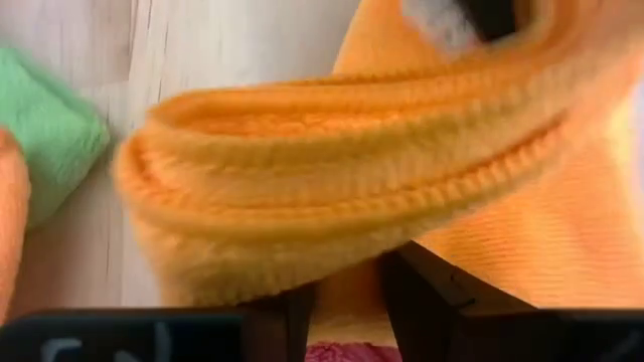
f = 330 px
Required end-effector translation to the small orange towel located at (x=346, y=301)?
left: 0.1 inches, then down: 0.4 inches, then back: 0.8 inches
